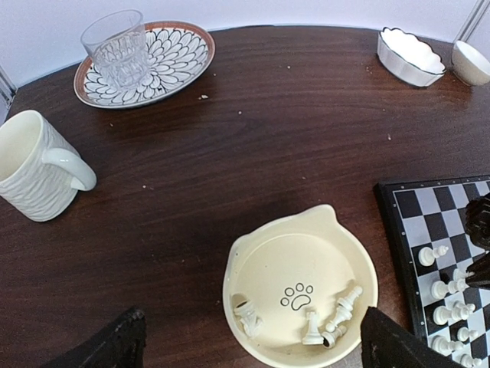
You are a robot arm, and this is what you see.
move to the patterned plate seen at [181, 47] in tool frame: Left: 11.5 centimetres, then up: 14.6 centimetres, then forward: 34.5 centimetres
